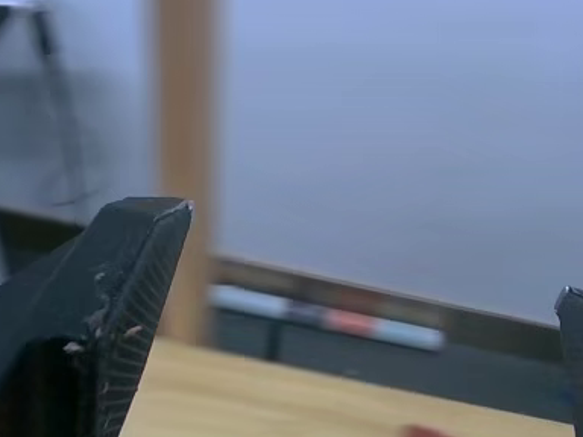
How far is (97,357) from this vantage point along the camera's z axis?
0.062 meters

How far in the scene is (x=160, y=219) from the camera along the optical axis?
0.081m

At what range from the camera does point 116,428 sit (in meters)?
0.073

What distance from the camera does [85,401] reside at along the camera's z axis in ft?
0.211

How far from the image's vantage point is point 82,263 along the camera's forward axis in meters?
0.071

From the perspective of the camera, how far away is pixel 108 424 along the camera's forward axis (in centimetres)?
7.0

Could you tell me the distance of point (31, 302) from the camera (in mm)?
66

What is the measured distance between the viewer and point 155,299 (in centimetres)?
8.0

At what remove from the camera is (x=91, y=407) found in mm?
65
